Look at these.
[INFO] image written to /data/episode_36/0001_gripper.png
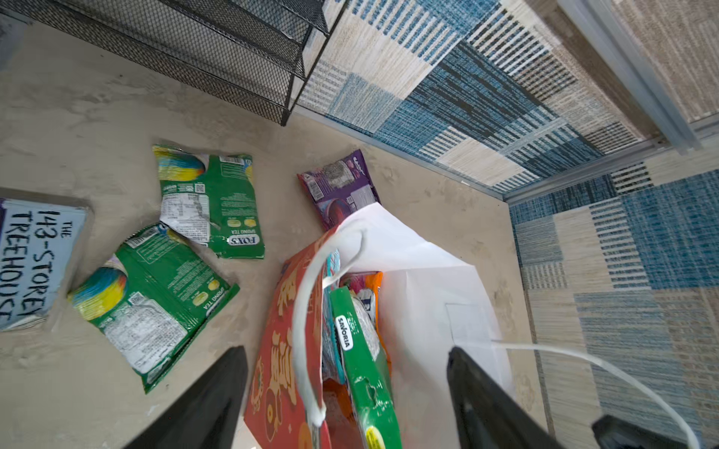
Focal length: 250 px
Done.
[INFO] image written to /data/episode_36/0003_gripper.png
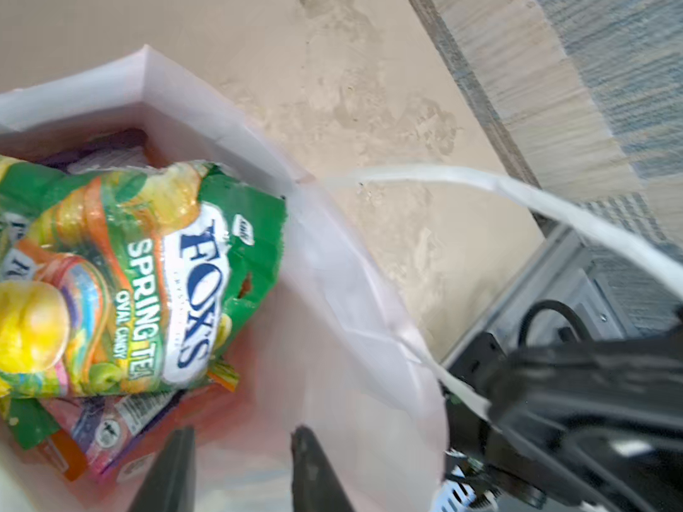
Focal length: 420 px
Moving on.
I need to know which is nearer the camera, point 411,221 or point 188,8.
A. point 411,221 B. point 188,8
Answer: B
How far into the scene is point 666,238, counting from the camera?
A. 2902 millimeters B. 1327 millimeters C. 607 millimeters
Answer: C
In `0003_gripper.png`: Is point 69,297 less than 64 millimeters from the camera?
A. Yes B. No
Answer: B
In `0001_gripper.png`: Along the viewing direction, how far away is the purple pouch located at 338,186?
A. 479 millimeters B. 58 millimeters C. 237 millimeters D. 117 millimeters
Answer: A
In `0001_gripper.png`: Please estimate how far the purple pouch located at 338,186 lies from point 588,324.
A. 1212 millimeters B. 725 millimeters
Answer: B
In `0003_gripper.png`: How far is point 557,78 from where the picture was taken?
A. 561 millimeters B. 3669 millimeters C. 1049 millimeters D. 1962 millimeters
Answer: A
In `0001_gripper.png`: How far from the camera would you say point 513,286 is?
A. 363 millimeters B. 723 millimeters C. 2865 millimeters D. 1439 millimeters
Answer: B
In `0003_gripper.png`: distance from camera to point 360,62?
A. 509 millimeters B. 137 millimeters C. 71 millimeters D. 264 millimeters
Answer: A
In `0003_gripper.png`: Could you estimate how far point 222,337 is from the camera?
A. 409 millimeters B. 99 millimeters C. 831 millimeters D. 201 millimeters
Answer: D
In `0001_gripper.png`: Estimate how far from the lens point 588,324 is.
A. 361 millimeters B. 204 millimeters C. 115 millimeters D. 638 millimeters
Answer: D
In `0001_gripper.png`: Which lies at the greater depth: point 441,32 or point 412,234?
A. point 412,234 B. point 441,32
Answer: B
